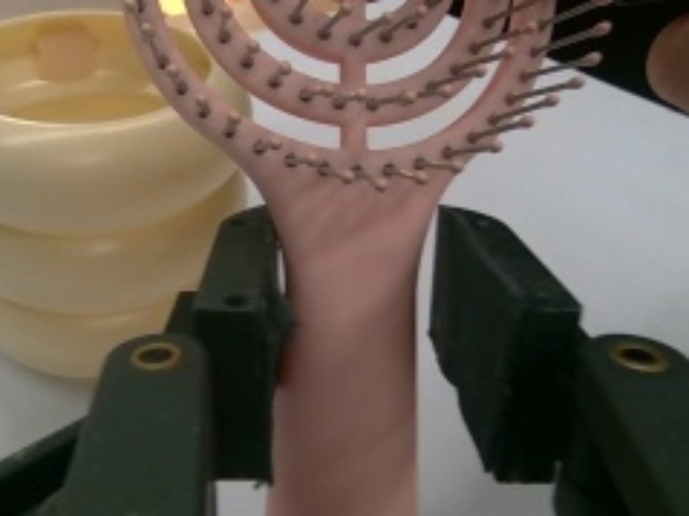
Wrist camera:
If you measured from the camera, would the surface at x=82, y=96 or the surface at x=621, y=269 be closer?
The surface at x=82, y=96.
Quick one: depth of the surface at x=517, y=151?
38.0 cm.
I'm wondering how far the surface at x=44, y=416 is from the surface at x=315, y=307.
15.8 cm.
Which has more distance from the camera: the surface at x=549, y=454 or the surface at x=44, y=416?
The surface at x=44, y=416.
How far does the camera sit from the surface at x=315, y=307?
8.8 cm.
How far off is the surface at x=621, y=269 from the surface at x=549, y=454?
26.2 cm.
